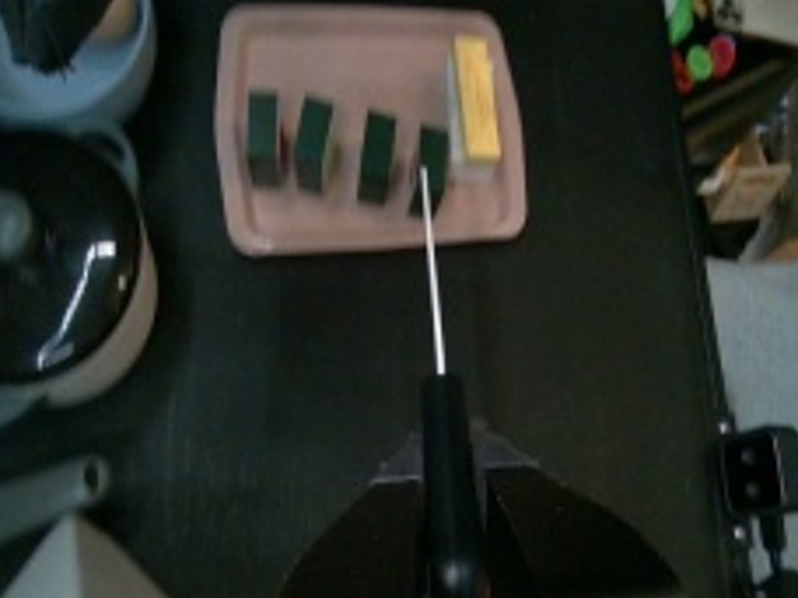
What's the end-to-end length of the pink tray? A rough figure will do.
Best guess, 0.23 m.

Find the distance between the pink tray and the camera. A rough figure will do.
0.40 m.

